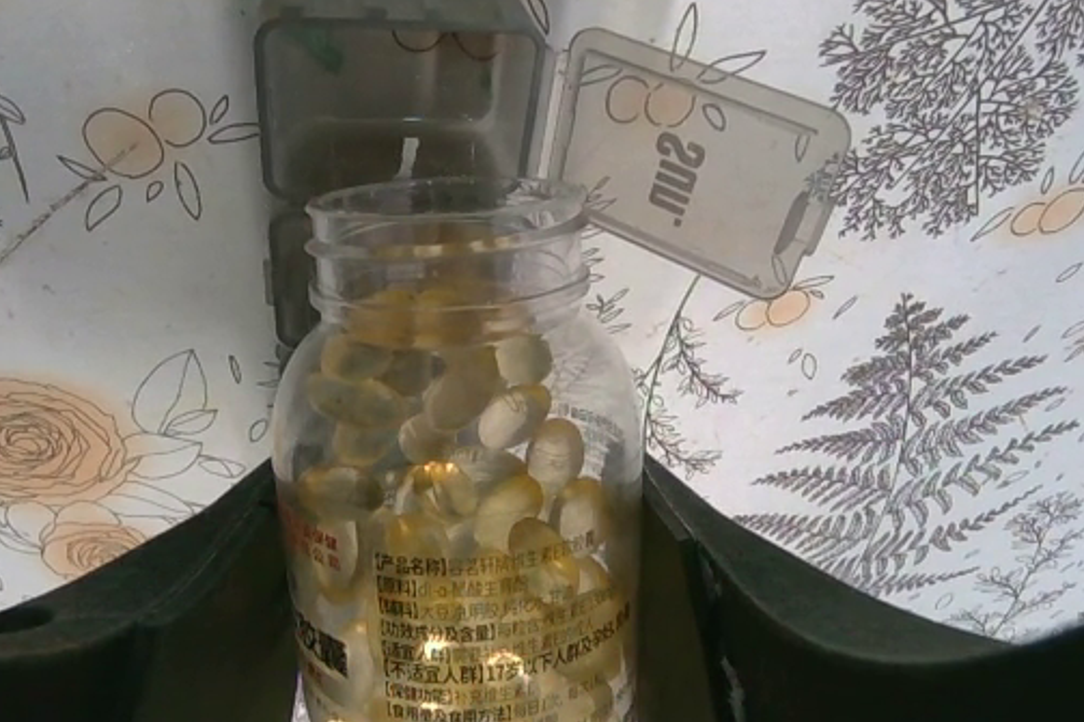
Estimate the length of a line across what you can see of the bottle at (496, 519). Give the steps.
Real size ≈ 4.6 cm
Opposite edges: (283, 519), (638, 519)
Size in pixels = 638 − 283 = 355 px
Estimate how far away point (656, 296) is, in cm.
17.5
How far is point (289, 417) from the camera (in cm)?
10.7
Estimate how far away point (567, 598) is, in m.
0.10
